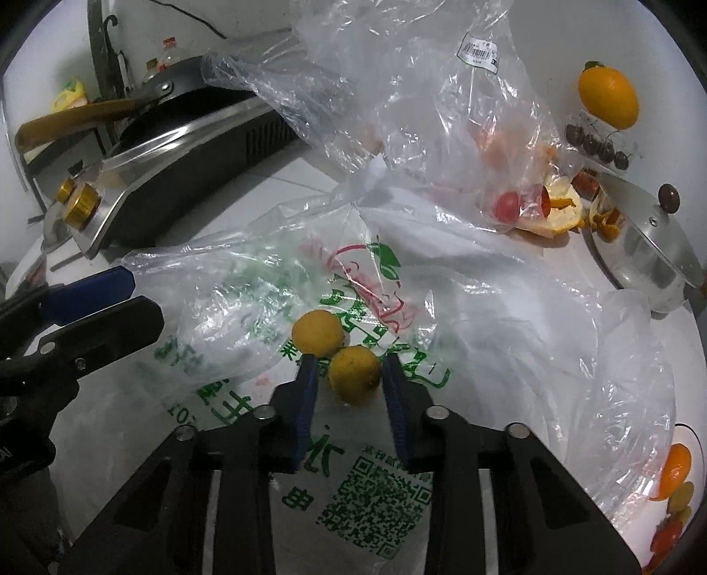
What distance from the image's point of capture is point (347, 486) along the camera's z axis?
10.2 cm

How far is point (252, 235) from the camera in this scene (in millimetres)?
167

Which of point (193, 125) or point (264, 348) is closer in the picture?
point (264, 348)

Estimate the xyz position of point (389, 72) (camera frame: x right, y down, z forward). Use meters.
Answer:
(0.029, -0.157, 0.150)

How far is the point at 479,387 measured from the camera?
11.9cm

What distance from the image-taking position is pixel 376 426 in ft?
0.40

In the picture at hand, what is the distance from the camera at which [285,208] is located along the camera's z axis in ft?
0.54

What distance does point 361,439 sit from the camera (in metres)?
0.12

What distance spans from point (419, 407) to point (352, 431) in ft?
0.17

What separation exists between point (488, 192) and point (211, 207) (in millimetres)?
262

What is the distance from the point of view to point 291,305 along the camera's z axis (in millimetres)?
163

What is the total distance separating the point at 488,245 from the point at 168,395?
198 mm

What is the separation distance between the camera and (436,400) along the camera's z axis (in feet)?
0.41

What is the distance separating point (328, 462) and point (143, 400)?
0.12 meters

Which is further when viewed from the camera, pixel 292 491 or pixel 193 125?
pixel 193 125

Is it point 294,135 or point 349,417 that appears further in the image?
point 294,135

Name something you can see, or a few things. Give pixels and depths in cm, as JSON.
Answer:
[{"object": "crinkly printed bag", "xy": [248, 319], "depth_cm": 16.1}]

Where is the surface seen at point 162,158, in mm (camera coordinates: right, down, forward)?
(-163, -114, 176)
